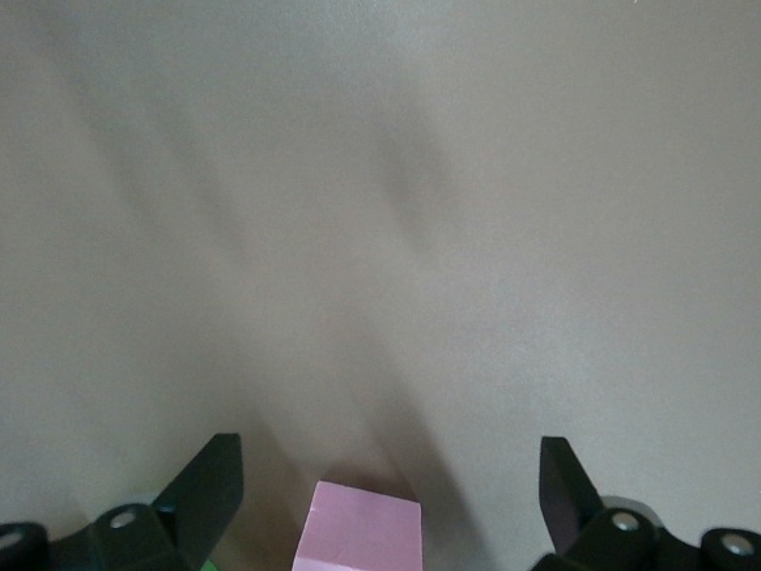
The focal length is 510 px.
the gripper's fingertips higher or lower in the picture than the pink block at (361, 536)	higher
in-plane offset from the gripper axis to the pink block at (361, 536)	2.1 cm left and 8.1 cm down
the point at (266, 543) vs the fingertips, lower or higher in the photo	lower
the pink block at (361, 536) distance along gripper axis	8.7 cm
